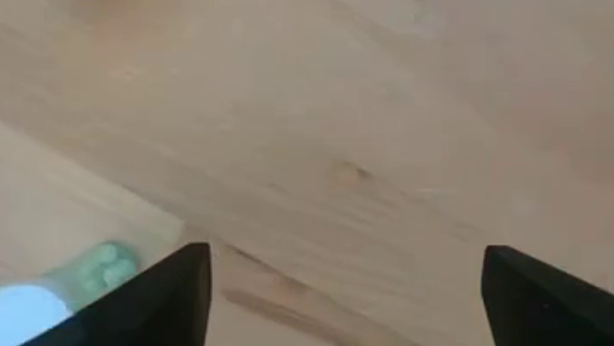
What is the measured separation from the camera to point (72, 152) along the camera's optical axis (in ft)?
0.67

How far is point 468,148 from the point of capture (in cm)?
20.2

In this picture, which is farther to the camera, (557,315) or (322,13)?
(322,13)

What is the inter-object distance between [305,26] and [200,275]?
125 millimetres

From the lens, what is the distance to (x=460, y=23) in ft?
0.65

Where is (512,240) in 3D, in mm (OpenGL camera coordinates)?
(74, -24, -204)

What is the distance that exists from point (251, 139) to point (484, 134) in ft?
0.27

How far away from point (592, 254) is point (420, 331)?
0.07 m

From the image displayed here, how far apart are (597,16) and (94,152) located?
7.27 inches

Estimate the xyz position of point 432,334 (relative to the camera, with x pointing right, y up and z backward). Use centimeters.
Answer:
(4.6, -5.9, -20.8)

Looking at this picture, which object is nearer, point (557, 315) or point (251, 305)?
point (557, 315)

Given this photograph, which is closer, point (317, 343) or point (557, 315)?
point (557, 315)

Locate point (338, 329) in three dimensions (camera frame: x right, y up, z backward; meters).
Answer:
(0.011, -0.057, -0.208)

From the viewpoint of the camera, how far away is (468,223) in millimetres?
204

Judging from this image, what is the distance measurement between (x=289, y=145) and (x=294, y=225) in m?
0.03

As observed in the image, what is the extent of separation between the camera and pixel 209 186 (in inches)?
8.01

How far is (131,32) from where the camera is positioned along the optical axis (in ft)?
0.65

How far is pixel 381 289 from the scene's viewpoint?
0.677 feet

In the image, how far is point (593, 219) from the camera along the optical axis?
0.20 m

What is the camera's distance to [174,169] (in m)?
0.20

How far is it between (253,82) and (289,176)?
36 mm
